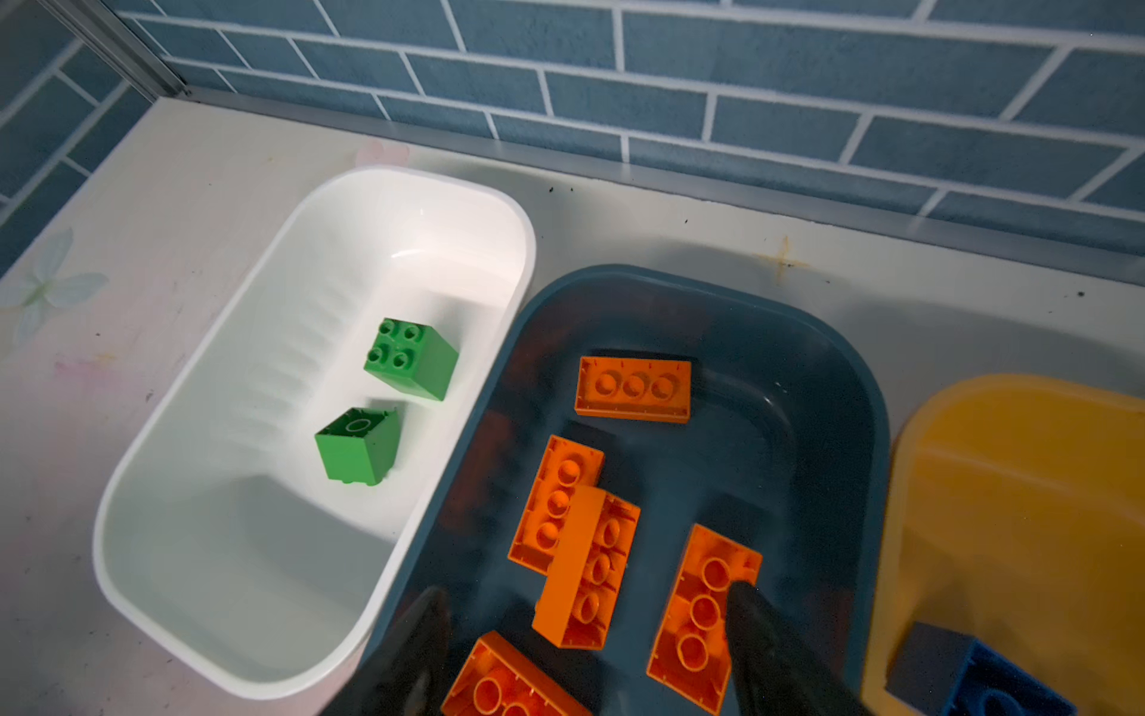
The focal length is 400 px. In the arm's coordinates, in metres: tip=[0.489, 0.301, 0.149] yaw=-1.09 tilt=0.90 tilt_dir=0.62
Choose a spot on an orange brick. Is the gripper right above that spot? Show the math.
Orange brick: at (570, 463)
Where the gripper would land: (616, 583)
Error right in the image ≈ -0.022 m
Error up in the image ≈ 0.055 m
Image right, in the arm's axes = (cos(yaw), sin(yaw)) = (cos(-1.09), sin(-1.09)) = (0.462, -0.887)
Image up, in the arm's axes = (-sin(yaw), cos(yaw)) = (0.887, 0.462)
Move = error right · image right + error up · image up = -0.022 · (0.462, -0.887) + 0.055 · (0.887, 0.462) = (0.039, 0.045) m
Target = tip + move = (0.489, 0.301) + (0.039, 0.045) = (0.528, 0.346) m
Distance to move = √(0.039² + 0.045²) = 0.060 m
Lined up (within 0.02 m)? 0.060 ≥ 0.02, so no
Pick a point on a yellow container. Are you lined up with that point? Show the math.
Yellow container: at (1011, 562)
Where the gripper would land: (616, 583)
Error right in the image ≈ 0.184 m
Error up in the image ≈ 0.008 m
Image right, in the arm's axes = (cos(yaw), sin(yaw)) = (cos(-1.09), sin(-1.09)) = (0.462, -0.887)
Image up, in the arm's axes = (-sin(yaw), cos(yaw)) = (0.887, 0.462)
Move = error right · image right + error up · image up = 0.184 · (0.462, -0.887) + 0.008 · (0.887, 0.462) = (0.092, -0.160) m
Target = tip + move = (0.489, 0.301) + (0.092, -0.160) = (0.581, 0.141) m
Distance to move = √(0.092² + (-0.160)²) = 0.185 m
Lined up (within 0.02 m)? 0.185 ≥ 0.02, so no
